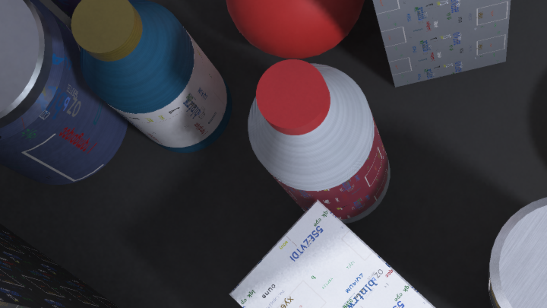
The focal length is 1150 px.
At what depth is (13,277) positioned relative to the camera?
1.653 feet

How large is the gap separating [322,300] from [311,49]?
0.488ft

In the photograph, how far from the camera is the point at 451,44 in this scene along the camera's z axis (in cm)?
59.3

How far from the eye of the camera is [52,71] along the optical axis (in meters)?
0.559

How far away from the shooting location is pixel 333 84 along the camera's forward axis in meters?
0.510

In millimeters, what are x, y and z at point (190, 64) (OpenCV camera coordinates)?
(-41, -45, 569)

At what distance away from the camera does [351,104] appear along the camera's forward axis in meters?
0.513

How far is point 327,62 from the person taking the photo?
66.1 centimetres

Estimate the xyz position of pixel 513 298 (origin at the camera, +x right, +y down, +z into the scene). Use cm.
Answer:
(10.4, 6.2, 49.6)

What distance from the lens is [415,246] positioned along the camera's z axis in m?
0.630

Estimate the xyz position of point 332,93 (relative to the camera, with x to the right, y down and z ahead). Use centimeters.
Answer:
(2.6, -2.7, 50.2)

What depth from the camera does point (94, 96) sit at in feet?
1.997

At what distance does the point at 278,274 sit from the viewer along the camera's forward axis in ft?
1.798
